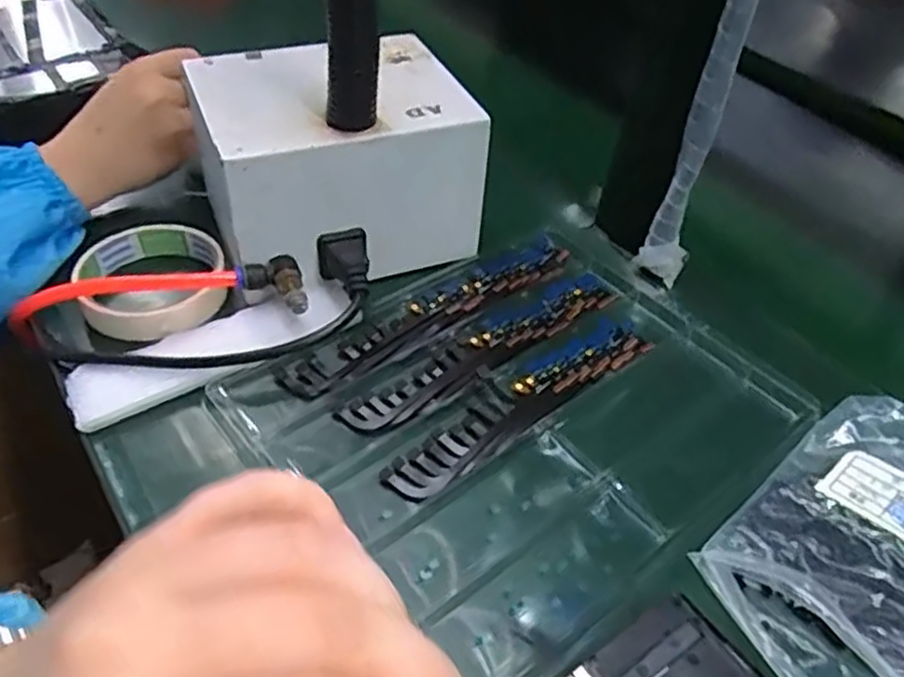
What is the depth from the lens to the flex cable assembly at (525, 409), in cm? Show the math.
Edge pixels: (385, 488), (627, 326)
Actual size parallel to the image plane ≈ 16.0 cm
Size in the image = √((627 - 385)² + (488 - 326)²) = 291 px
Focal length ≈ 740 px
Distance = focal length × actual size / size in the image = 740 × 16.0 / 291 = 40.7 cm
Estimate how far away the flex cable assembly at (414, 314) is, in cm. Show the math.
Edge pixels: (284, 389), (558, 246)
Actual size parallel to the image plane ≈ 18.9 cm
Size in the image = √((558 - 284)² + (389 - 246)²) = 309 px
Distance = focal length × actual size / size in the image = 740 × 18.9 / 309 = 45.3 cm
